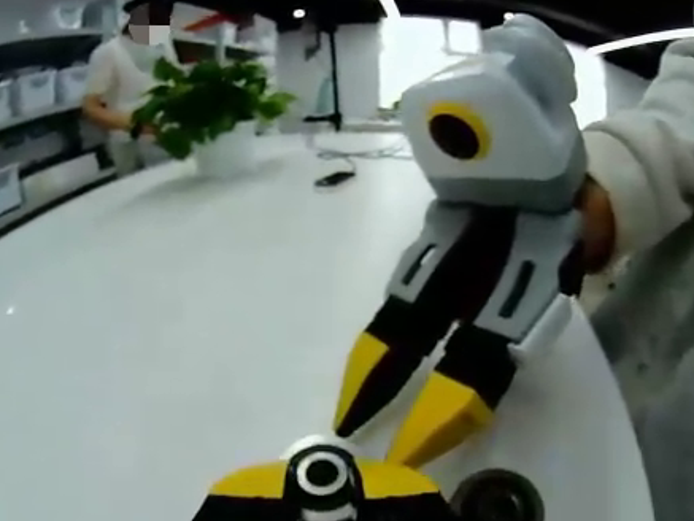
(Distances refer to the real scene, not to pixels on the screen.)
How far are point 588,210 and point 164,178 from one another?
3.156ft

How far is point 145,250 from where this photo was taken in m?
0.367

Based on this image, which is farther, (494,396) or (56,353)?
(56,353)

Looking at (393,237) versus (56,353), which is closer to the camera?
(56,353)

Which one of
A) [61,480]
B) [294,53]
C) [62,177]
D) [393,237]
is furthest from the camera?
[294,53]

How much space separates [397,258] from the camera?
328mm

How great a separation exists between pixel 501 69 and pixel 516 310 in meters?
0.093

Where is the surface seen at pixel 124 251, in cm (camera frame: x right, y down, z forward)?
(-28.1, -2.0, 36.4)

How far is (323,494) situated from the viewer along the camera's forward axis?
3.93 inches

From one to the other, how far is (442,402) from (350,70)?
17.961ft

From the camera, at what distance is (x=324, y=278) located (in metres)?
0.289

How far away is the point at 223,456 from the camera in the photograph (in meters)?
0.132

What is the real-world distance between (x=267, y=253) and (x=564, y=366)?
0.942ft

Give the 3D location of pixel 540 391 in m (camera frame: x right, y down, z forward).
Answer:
(0.119, 0.074, 0.169)

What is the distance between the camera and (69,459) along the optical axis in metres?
0.111

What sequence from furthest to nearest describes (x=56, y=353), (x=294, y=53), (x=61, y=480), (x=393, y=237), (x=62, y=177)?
(x=294, y=53), (x=62, y=177), (x=393, y=237), (x=56, y=353), (x=61, y=480)

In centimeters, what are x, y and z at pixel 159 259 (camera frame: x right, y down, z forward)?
(-20.7, -0.6, 33.5)

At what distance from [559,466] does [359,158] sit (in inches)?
34.41

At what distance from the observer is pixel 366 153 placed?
38.61 inches

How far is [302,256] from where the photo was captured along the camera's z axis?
0.331 meters

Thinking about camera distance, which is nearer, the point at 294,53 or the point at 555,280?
the point at 555,280

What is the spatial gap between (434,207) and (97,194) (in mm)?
1005

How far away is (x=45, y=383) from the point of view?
15.7cm
